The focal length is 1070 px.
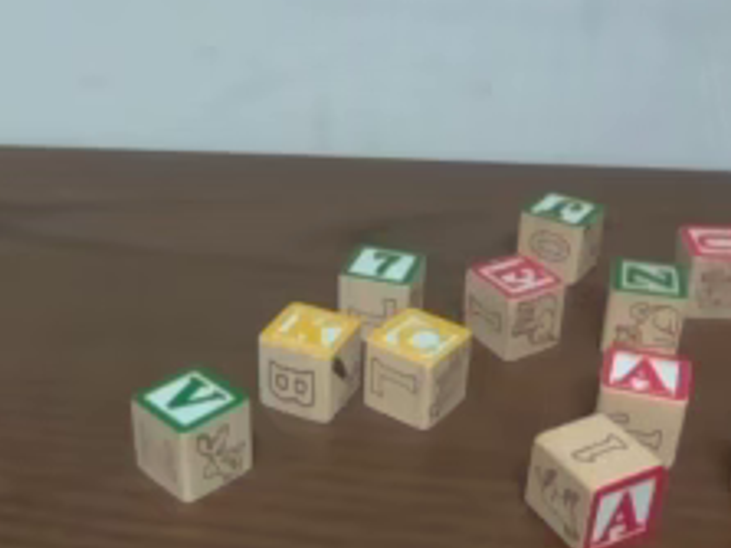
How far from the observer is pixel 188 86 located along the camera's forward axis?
24.07 inches

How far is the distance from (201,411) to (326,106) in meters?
0.297

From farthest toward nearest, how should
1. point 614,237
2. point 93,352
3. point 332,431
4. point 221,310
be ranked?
point 614,237 > point 221,310 > point 93,352 > point 332,431

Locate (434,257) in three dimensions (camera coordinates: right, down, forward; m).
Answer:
(0.032, -0.007, 0.519)

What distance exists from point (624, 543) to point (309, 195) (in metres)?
0.286

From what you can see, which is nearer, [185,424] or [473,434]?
[185,424]

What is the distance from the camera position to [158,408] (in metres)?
0.353

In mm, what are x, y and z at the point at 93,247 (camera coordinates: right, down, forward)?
(-136, -13, 521)

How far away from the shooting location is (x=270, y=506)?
1.178ft

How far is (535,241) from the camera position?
0.496 metres

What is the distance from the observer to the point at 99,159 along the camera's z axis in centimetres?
61.7

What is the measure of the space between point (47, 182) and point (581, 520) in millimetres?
375

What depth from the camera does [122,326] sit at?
0.457 m

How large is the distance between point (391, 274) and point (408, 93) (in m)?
0.196

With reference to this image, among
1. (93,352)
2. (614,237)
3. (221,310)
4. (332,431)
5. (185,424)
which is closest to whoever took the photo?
(185,424)

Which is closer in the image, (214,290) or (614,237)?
(214,290)

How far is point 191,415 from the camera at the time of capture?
1.155ft

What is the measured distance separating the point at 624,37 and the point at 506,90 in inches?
2.65

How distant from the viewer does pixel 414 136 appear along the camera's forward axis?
24.39 inches

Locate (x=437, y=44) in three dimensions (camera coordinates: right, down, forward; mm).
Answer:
(38, -125, 594)

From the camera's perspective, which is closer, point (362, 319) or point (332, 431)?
point (332, 431)

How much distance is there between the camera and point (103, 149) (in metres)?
0.628

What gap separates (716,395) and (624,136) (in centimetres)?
22.6
